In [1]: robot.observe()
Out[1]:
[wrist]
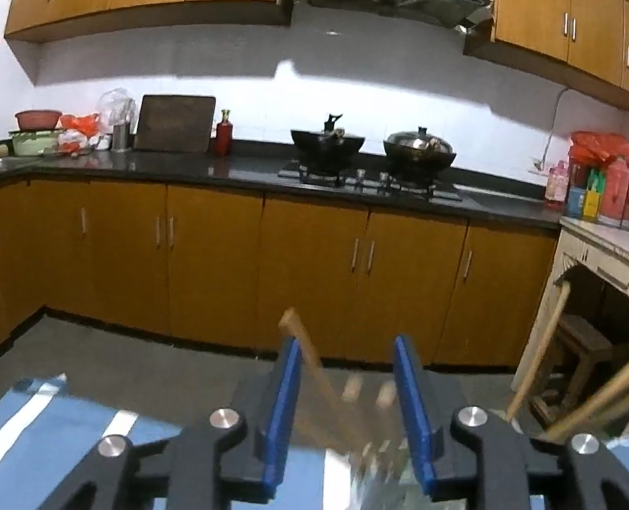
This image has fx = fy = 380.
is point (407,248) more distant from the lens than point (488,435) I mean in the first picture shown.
Yep
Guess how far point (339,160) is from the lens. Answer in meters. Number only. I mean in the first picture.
1.51
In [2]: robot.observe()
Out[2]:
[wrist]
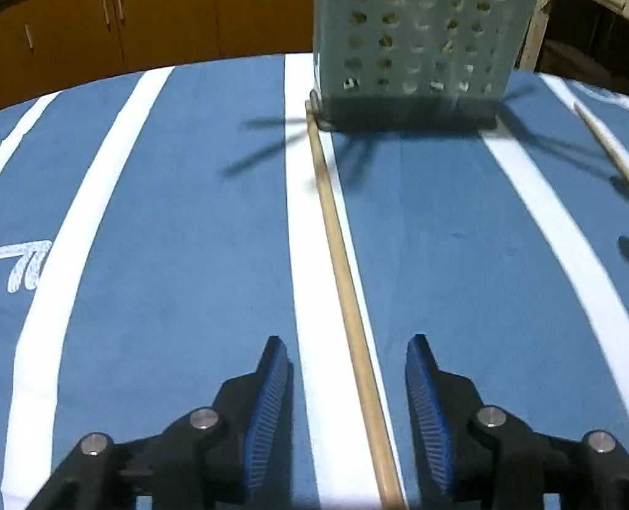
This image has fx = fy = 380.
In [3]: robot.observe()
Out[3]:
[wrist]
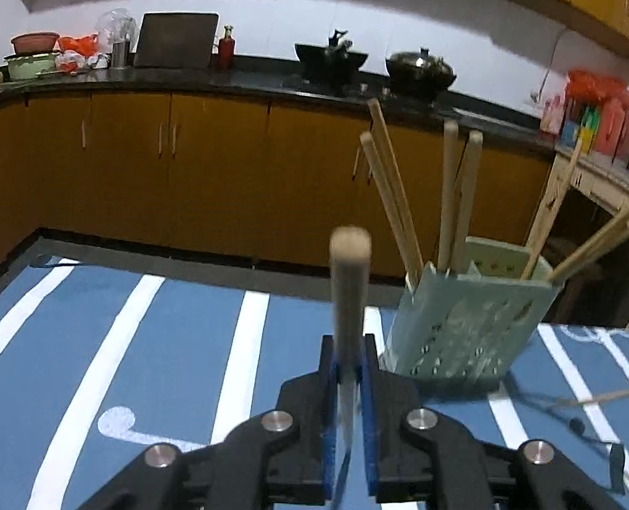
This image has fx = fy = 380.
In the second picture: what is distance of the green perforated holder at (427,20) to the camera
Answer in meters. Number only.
0.18
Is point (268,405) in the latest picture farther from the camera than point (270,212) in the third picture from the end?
Nope
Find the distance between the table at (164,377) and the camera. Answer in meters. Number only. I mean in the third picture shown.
0.32
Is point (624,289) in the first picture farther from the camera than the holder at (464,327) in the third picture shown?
Yep
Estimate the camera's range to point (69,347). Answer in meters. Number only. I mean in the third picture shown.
0.32
